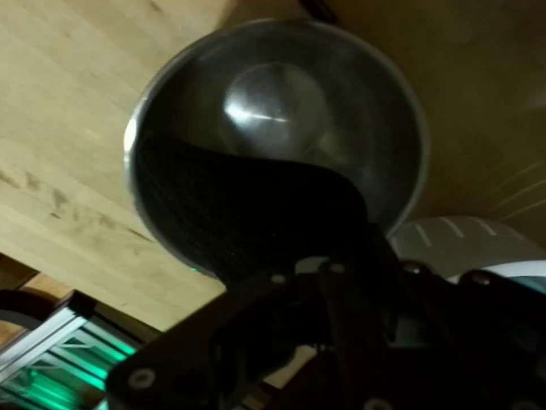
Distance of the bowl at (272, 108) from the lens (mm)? 386 mm
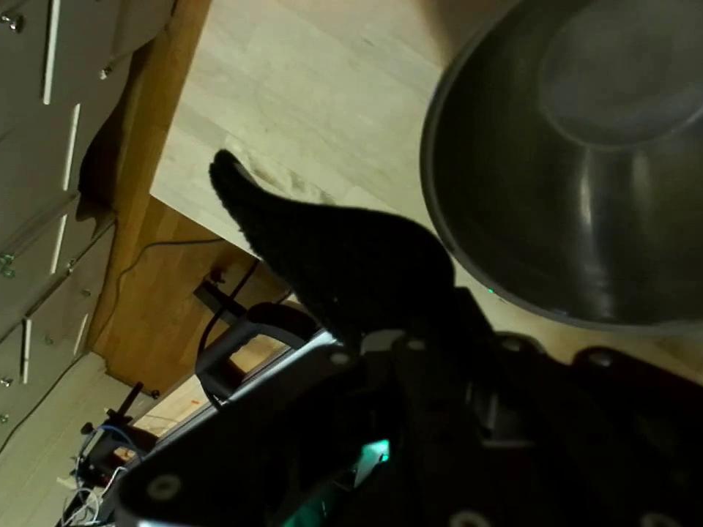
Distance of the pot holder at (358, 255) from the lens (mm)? 162 mm
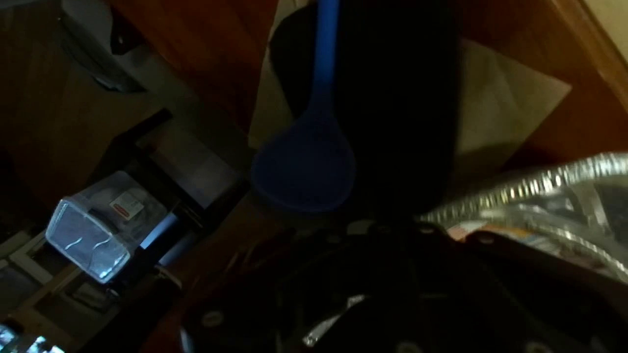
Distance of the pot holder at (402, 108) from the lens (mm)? 280 mm
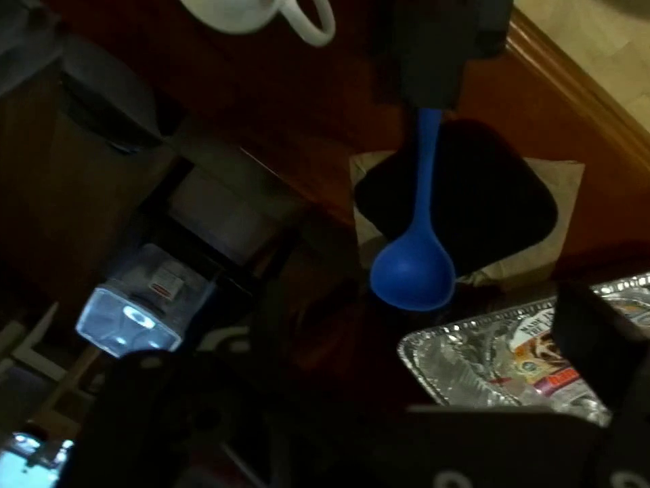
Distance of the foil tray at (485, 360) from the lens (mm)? 606 mm
